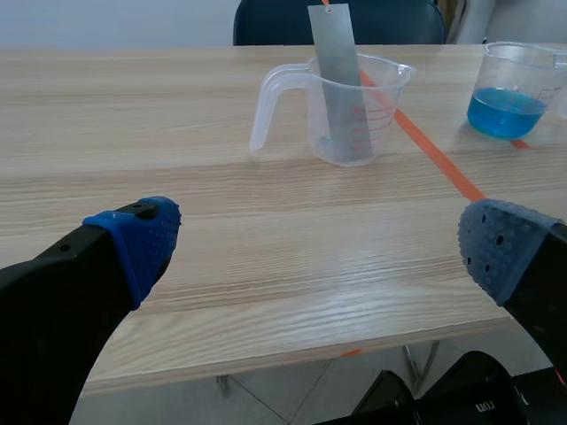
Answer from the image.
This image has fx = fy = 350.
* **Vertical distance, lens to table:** 19.3 cm
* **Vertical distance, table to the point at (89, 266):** 13.3 cm
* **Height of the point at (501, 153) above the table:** 0.0 cm
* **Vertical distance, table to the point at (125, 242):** 12.9 cm
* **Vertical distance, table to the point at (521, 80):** 7.0 cm
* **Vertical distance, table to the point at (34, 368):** 13.1 cm
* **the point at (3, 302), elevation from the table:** 14.5 cm
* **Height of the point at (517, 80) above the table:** 6.9 cm
